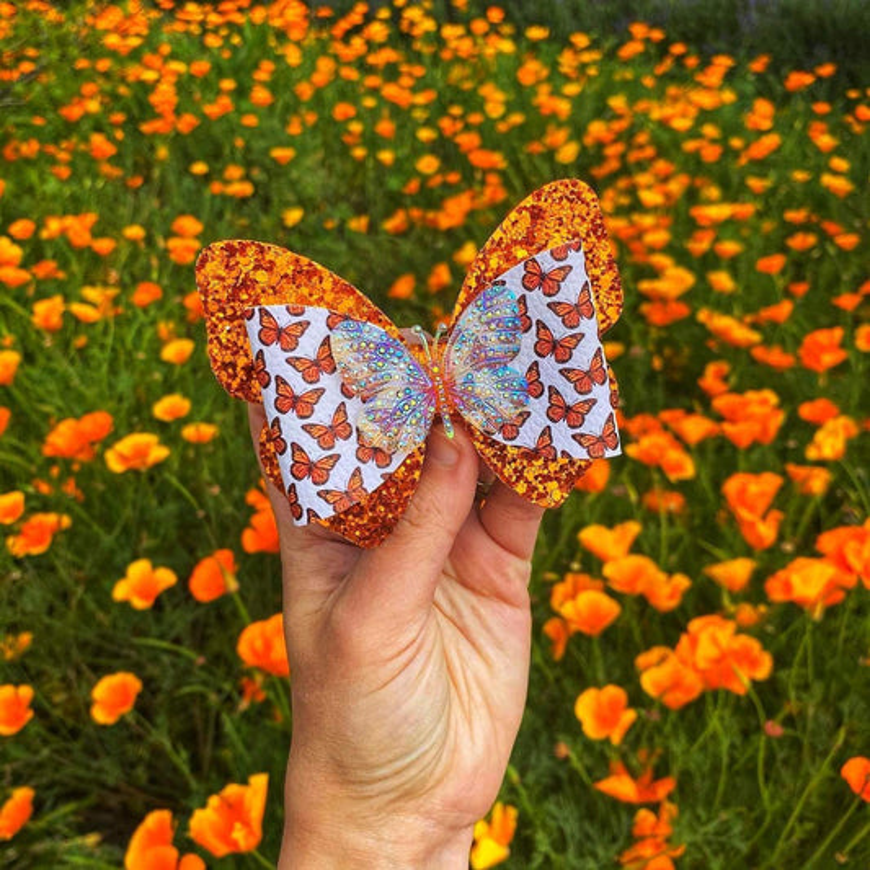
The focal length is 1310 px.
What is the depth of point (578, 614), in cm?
49.7
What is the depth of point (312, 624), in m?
0.408
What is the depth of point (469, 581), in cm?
47.8
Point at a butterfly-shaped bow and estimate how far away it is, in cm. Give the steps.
Pixel: (421, 379)
Opposite edges: (229, 392), (614, 320)
Size in pixels = sqrt((614 - 229)^2 + (392 - 320)^2) = 392 px
Actual size: about 10.8 cm
Distance = focal length * actual size / size in pixels = 1310 * 10.8 / 392 = 36.1 cm
